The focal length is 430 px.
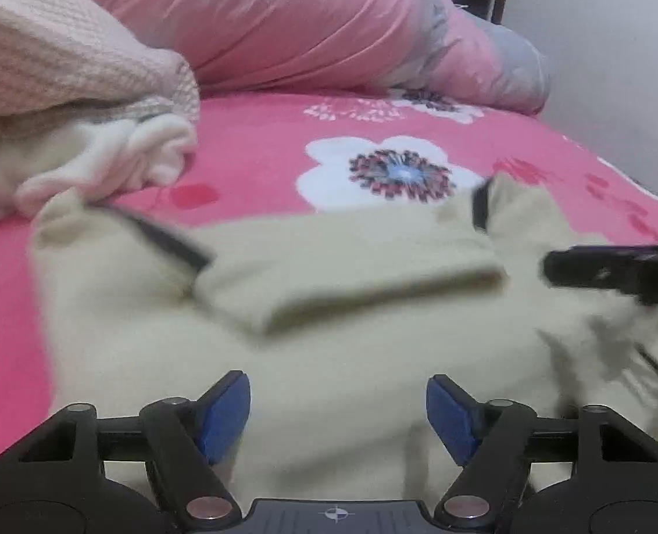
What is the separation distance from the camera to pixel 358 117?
602 millimetres

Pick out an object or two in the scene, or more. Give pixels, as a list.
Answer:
- folded band (354,287)

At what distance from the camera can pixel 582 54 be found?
1335mm

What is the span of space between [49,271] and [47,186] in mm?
134

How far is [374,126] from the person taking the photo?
22.67 inches

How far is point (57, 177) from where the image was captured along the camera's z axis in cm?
28.7

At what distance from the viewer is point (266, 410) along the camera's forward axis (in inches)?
6.09

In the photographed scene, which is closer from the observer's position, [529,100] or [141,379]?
[141,379]

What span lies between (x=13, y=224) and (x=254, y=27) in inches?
15.81

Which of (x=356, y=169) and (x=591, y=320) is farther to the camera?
(x=356, y=169)

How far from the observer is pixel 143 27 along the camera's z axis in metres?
0.458

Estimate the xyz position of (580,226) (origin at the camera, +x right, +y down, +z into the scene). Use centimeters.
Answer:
(28.3, -4.8, 43.2)

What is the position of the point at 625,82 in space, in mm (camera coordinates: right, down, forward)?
(1045, -665, 1182)

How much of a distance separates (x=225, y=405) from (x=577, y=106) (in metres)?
1.770

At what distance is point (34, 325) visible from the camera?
0.210 metres

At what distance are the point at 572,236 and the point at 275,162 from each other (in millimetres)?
296

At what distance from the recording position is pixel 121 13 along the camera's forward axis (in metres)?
0.435

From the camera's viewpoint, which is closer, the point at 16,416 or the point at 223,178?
the point at 16,416
